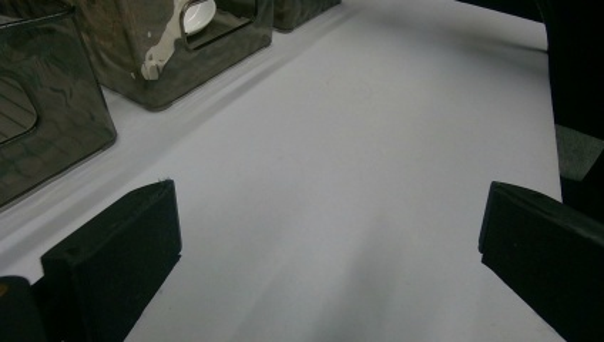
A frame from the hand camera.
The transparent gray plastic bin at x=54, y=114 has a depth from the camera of 15.3 cm.
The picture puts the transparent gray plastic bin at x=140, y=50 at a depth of 18.4 cm.
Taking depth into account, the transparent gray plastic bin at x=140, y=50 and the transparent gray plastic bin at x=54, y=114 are 6.0 cm apart.
